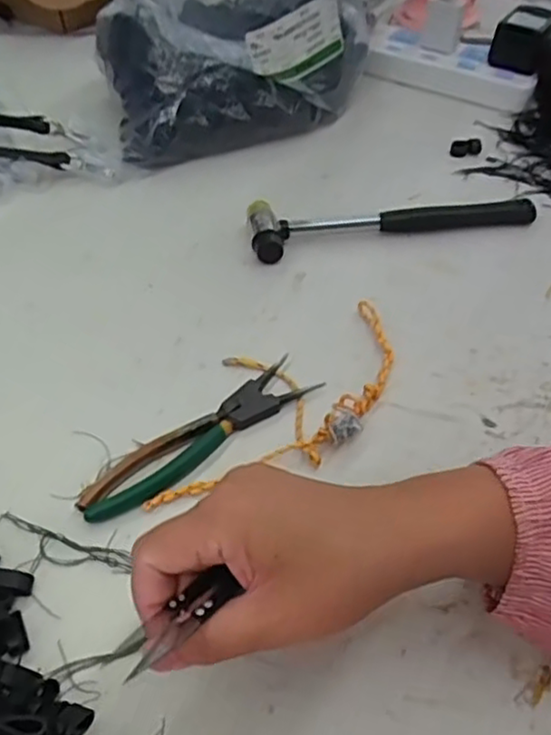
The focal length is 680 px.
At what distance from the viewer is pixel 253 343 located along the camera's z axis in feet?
1.565

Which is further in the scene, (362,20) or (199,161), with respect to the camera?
(362,20)

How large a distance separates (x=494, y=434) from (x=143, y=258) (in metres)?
0.300

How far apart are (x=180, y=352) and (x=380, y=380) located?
140mm

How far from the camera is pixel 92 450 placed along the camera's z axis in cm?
41.4

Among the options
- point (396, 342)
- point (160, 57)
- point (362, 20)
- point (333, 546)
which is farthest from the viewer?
point (362, 20)

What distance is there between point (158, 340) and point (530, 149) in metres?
0.422

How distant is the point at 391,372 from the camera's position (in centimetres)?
45.4

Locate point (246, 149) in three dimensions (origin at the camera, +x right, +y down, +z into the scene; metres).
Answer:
(-0.027, -0.204, 0.650)

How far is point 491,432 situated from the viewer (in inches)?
16.46

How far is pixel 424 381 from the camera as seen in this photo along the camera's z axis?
0.450 meters

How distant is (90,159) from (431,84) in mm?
378

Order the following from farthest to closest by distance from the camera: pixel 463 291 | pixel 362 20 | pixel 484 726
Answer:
pixel 362 20 > pixel 463 291 > pixel 484 726

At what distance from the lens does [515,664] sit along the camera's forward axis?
31.7cm

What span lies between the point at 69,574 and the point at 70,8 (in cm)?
71.8

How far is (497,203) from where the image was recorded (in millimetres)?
580

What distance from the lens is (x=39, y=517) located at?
0.379m

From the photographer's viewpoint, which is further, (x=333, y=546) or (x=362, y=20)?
(x=362, y=20)

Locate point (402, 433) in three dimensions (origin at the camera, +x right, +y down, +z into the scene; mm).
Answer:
(79, 41, 416)

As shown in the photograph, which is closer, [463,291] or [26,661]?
[26,661]

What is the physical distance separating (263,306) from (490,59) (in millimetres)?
443

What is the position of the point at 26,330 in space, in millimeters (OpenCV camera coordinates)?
(-177, -26, 488)

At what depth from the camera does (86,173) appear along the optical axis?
0.625 metres
